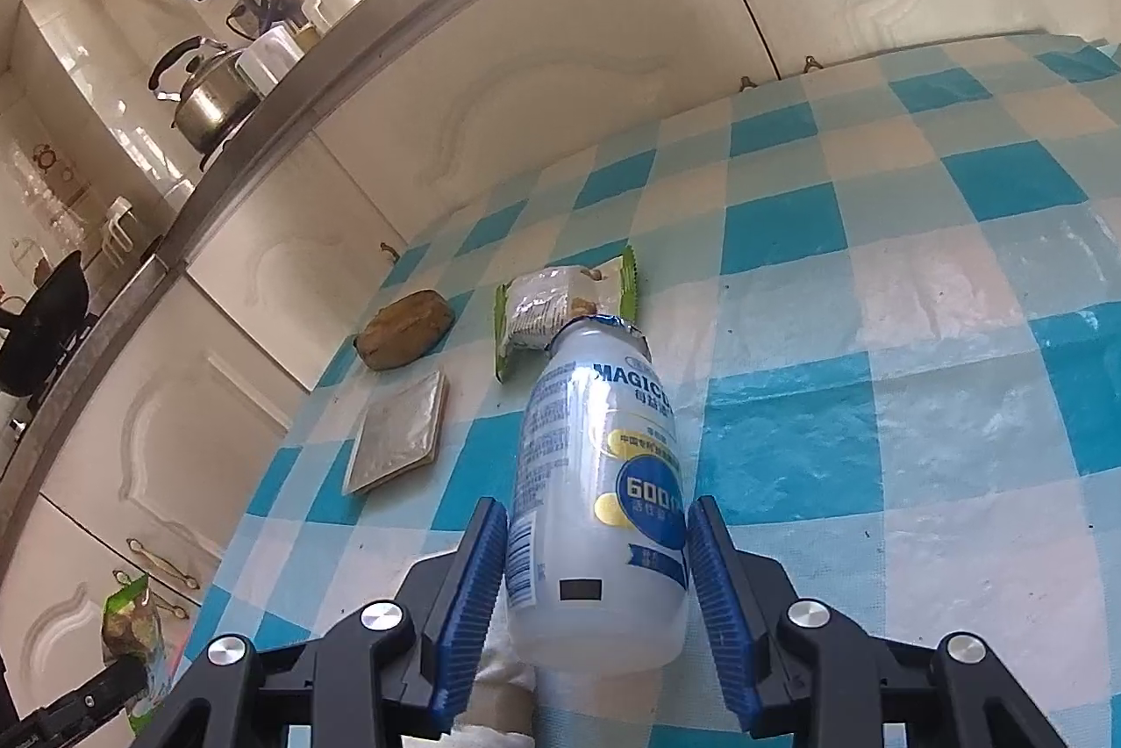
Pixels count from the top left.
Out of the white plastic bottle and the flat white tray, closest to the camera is the white plastic bottle.
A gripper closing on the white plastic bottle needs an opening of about 39 millimeters.
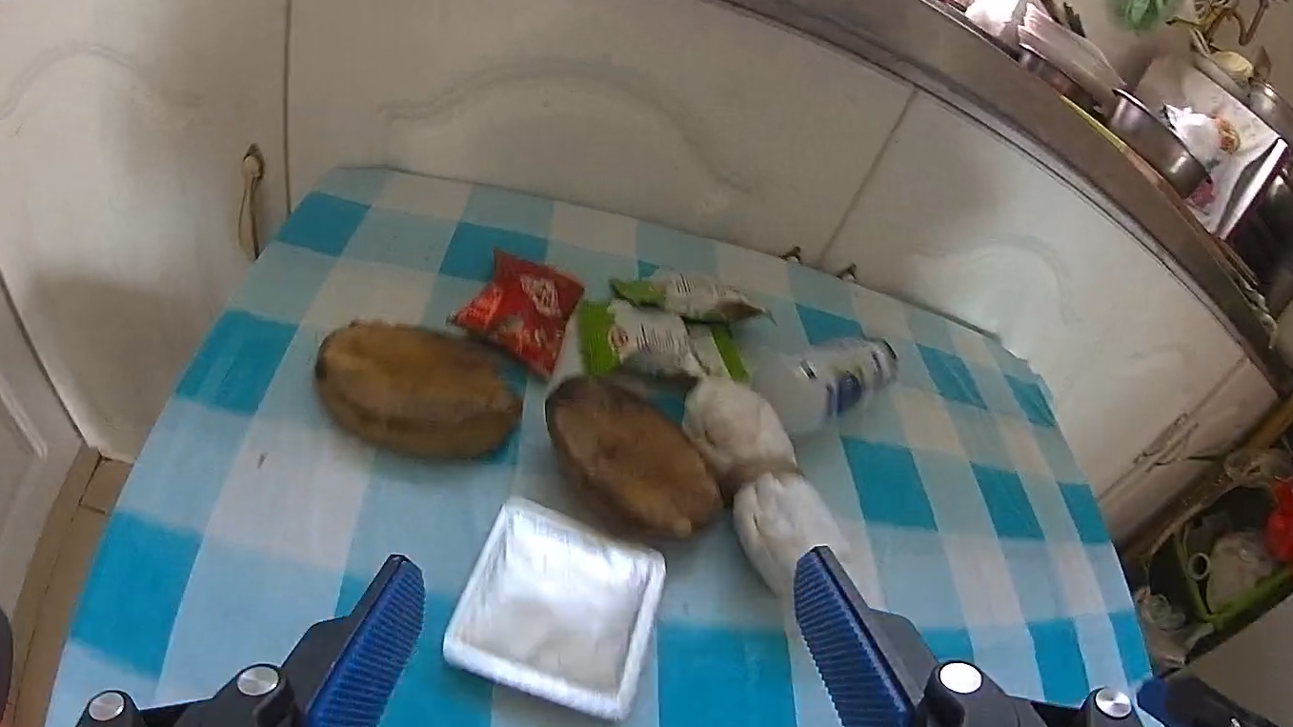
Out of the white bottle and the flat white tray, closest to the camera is the flat white tray.
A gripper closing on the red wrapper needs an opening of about 45 millimeters.
